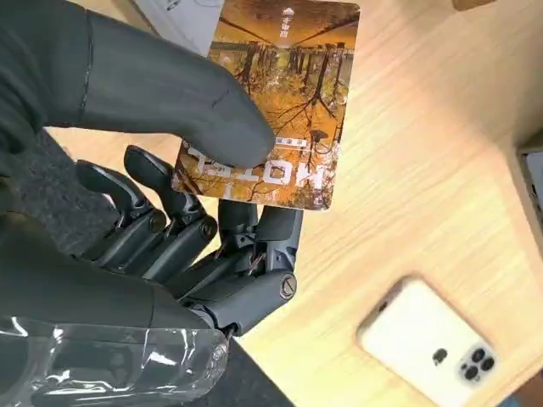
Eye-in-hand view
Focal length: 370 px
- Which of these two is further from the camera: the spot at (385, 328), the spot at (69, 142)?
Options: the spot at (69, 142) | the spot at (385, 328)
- the spot at (385, 328)
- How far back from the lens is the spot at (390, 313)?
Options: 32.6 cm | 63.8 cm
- 32.6 cm
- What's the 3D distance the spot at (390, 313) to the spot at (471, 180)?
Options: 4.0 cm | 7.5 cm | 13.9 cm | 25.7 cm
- 13.9 cm
